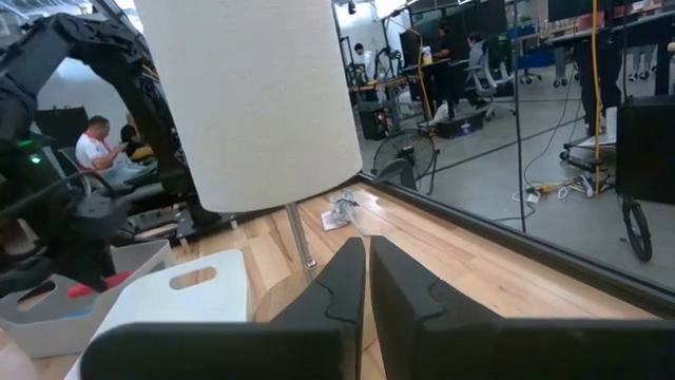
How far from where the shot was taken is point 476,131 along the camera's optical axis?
15.546 ft

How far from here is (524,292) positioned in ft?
1.168

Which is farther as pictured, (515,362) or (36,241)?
(36,241)

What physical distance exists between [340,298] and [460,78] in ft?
17.935

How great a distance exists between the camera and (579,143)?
291.9 cm

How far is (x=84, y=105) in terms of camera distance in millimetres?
4657

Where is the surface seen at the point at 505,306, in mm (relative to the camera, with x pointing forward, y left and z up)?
(344, -174, -116)

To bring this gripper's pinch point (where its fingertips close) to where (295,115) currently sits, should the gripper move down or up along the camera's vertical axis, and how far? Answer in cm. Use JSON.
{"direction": "up", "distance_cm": 7.5}

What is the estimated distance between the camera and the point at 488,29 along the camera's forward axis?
4.672 metres

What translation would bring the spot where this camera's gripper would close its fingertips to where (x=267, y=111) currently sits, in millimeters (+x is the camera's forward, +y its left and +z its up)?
(135, 59, 76)

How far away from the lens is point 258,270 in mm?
538

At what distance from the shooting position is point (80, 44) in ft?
1.662

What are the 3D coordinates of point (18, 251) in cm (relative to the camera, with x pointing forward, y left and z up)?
(38.0, 35.4, -6.7)

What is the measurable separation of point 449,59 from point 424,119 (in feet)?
2.932

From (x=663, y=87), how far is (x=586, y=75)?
42.4cm

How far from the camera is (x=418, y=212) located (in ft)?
1.971

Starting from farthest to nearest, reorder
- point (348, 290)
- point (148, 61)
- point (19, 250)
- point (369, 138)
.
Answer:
point (369, 138) → point (148, 61) → point (19, 250) → point (348, 290)

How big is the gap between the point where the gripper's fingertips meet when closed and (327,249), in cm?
44.3

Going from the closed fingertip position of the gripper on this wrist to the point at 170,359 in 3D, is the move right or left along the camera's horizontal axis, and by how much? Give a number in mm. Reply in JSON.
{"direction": "left", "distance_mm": 27}

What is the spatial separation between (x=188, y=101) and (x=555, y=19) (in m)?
3.231

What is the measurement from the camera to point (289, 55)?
0.788 feet

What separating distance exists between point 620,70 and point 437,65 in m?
2.778

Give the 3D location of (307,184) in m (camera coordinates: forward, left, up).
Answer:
(0.262, 0.021, 0.006)

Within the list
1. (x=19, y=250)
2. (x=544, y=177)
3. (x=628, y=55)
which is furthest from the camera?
(x=544, y=177)

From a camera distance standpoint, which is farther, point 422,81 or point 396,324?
point 422,81

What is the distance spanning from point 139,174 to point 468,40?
190.21 inches

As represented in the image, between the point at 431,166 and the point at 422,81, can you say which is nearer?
the point at 431,166
